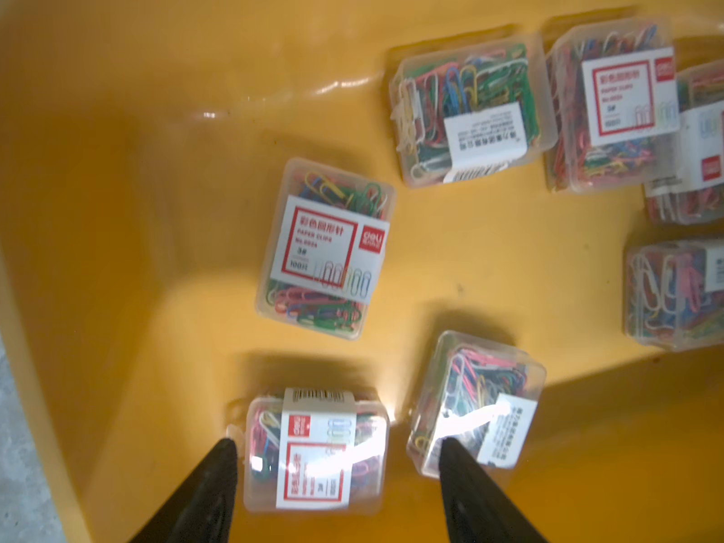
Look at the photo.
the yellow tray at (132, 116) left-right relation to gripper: left
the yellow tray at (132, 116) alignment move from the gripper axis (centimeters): 9.0 to the left; 8.7 up
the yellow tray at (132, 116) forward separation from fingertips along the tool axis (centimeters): 8.8
